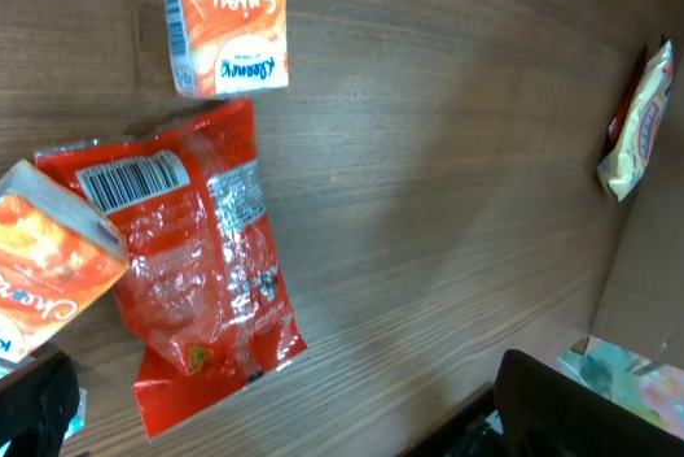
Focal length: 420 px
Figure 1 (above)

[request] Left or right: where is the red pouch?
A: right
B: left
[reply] B
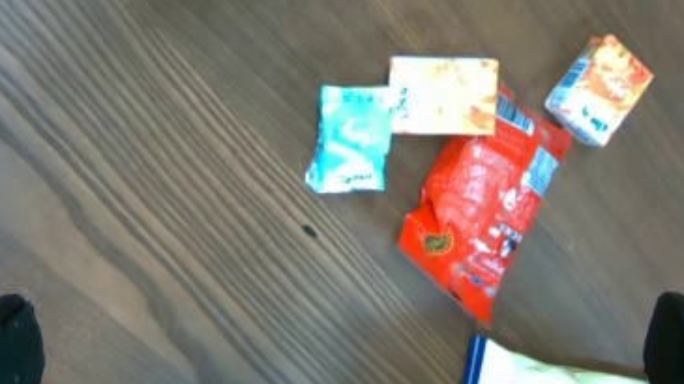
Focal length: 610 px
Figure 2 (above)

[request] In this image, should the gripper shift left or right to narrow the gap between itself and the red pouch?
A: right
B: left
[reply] A
